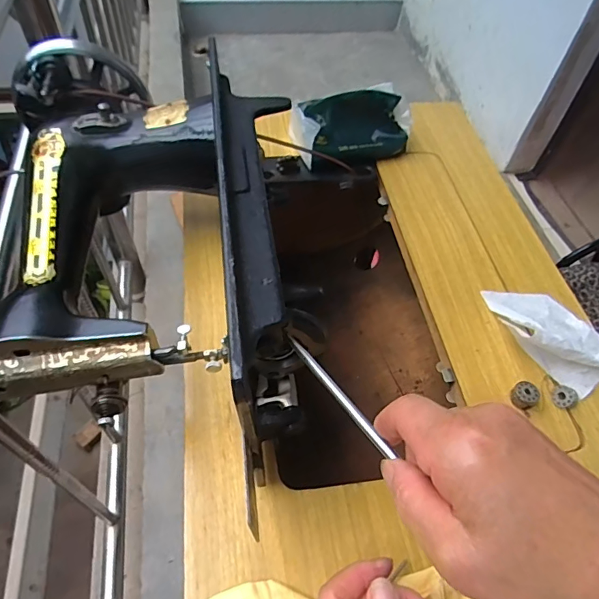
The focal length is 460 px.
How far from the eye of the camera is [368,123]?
61.6cm

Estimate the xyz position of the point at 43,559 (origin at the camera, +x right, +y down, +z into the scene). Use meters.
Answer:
(-0.409, 0.415, 0.736)

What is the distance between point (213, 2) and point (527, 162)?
5.207ft

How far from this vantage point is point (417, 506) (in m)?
0.206

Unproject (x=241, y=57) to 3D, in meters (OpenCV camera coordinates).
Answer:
(-0.268, -1.110, 2.117)

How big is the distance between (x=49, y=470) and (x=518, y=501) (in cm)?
54.8

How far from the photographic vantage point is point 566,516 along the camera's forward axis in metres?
0.166

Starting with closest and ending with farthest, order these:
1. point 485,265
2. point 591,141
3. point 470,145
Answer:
point 485,265 → point 470,145 → point 591,141

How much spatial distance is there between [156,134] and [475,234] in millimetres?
378

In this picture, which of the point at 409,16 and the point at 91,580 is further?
the point at 409,16

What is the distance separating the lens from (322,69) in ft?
7.119

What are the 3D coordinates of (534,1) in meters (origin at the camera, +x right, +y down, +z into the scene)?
(0.775, -0.984, 1.521)

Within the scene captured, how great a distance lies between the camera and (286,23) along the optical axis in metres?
2.274

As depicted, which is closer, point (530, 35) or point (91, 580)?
point (91, 580)

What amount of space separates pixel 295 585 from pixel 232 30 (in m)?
2.488

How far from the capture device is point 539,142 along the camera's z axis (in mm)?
1584

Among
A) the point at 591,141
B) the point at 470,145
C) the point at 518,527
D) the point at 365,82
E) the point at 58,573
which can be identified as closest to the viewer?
the point at 518,527

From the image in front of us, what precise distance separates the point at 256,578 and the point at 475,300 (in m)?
0.344

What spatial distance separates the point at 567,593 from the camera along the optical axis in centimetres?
16.0

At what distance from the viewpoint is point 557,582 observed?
0.161 m

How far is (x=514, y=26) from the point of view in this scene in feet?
5.283

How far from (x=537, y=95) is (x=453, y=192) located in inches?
46.04
